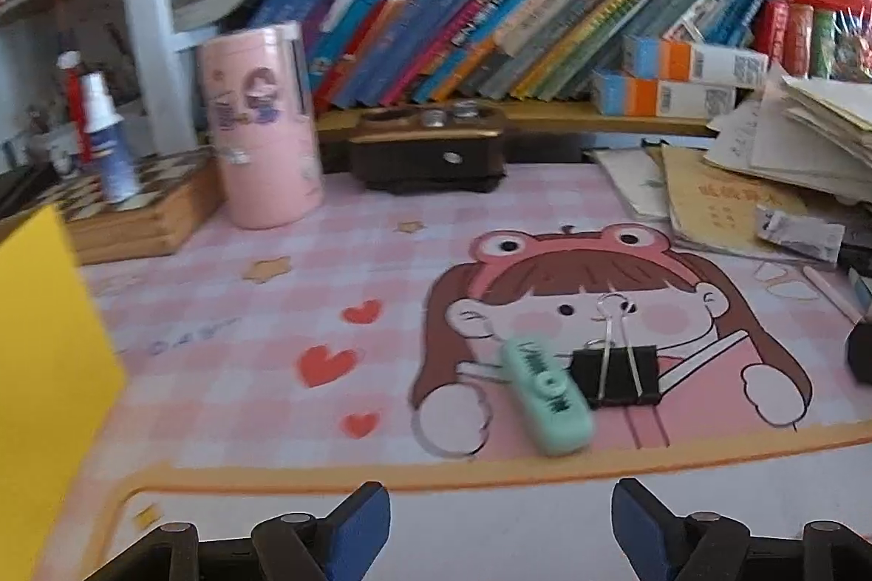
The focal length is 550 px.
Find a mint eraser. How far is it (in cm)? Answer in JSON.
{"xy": [548, 395], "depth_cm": 23.5}
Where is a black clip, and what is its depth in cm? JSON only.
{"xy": [614, 375], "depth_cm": 25.1}
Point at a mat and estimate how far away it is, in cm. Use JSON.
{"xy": [222, 307], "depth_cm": 32.1}
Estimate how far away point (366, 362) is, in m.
0.279
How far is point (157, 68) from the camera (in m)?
0.408
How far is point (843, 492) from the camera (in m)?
0.205
